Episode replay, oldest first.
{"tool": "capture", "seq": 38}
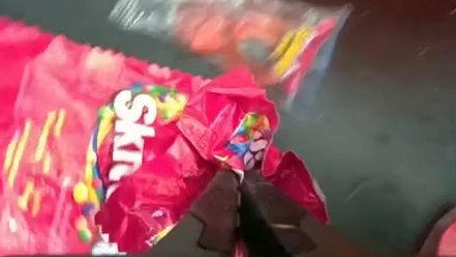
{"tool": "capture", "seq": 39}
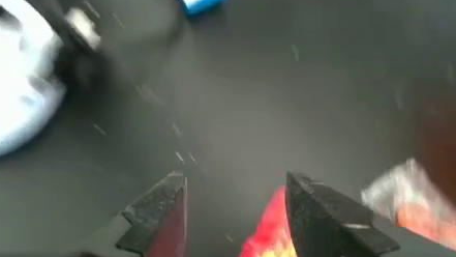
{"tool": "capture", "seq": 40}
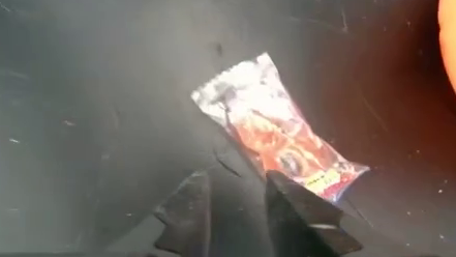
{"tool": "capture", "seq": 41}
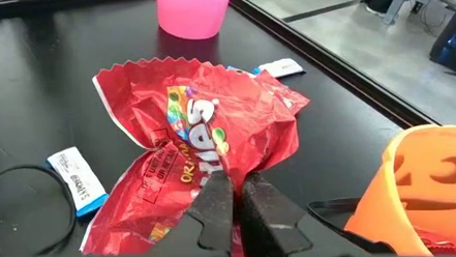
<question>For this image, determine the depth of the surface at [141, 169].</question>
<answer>10.9 cm.</answer>
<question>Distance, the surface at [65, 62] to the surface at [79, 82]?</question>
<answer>5.2 cm.</answer>
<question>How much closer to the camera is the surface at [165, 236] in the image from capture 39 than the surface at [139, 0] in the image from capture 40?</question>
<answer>9.2 cm.</answer>
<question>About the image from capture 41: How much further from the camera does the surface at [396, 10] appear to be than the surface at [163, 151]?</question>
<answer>296.0 cm.</answer>
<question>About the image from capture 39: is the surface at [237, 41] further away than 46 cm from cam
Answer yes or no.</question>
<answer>No.</answer>
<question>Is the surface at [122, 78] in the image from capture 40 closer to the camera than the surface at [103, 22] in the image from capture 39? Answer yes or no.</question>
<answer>Yes.</answer>
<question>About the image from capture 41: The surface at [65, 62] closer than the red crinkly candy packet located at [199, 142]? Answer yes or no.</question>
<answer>No.</answer>
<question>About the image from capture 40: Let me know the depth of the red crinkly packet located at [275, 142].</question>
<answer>15.4 cm.</answer>
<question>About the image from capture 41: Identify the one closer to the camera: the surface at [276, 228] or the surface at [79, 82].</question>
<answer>The surface at [276, 228].</answer>
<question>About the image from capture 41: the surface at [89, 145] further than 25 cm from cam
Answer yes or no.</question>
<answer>Yes.</answer>
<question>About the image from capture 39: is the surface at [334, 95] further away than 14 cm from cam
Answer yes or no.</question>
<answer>Yes.</answer>
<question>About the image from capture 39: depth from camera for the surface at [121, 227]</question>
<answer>6.6 cm.</answer>
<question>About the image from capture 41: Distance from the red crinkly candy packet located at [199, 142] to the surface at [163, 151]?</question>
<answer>1.2 cm.</answer>
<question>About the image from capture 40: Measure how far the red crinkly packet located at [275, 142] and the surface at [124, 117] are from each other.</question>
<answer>6.9 cm.</answer>
